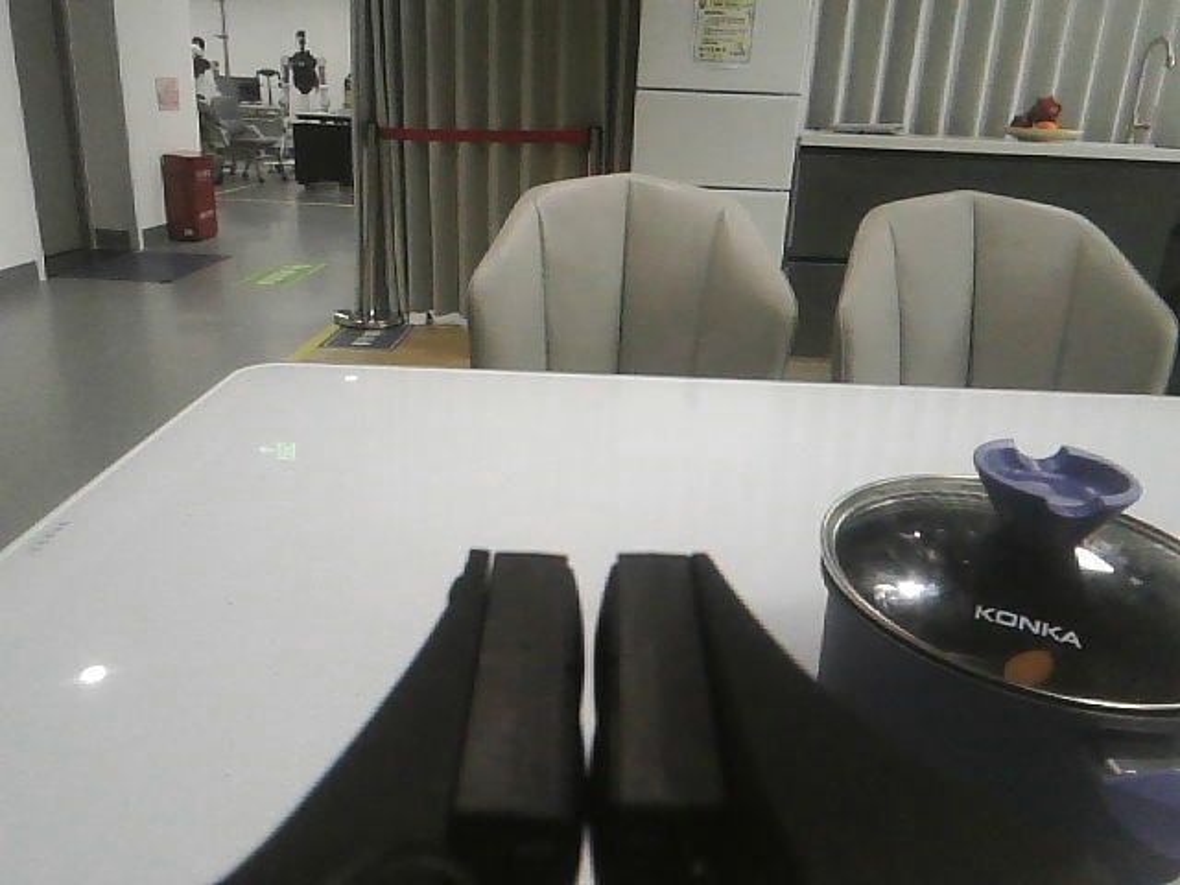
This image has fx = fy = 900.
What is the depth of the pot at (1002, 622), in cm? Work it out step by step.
Actual size ~ 13.6 cm
Edges: (999, 441), (999, 797)
Apparent size = 797 - 441 = 356 px
Distance = focal length * actual size / apparent size = 900 * 13.6 / 356 = 34.4 cm
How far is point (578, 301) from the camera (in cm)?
140.8
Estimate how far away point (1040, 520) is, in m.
0.346
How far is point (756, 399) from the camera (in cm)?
88.8
